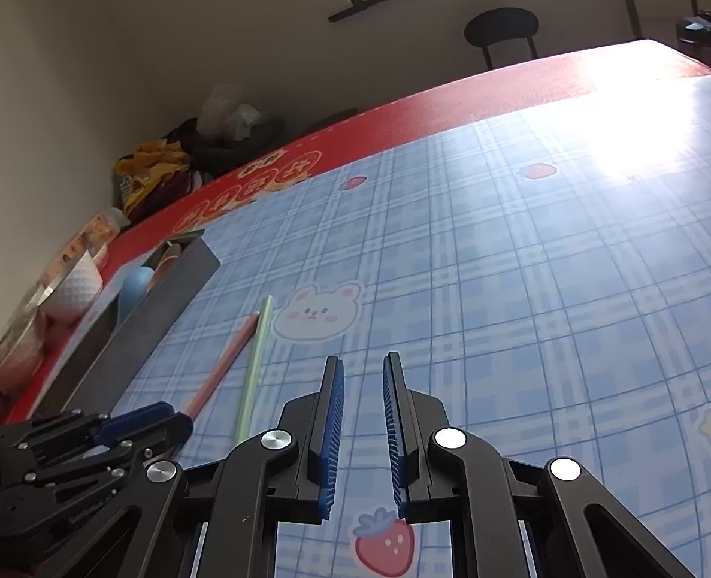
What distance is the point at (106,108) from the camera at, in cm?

The camera is 98.2 cm from the point at (106,108).

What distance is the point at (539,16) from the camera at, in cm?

The camera is 85.4 cm from the point at (539,16).

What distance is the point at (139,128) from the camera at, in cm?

The camera is 112.2 cm from the point at (139,128).

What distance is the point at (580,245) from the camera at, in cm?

The camera is 17.4 cm from the point at (580,245).

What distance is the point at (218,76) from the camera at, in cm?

The camera is 116.5 cm from the point at (218,76).

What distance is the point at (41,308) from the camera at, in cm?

The camera is 46.6 cm from the point at (41,308).

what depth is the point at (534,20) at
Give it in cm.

79.0 cm, roughly.

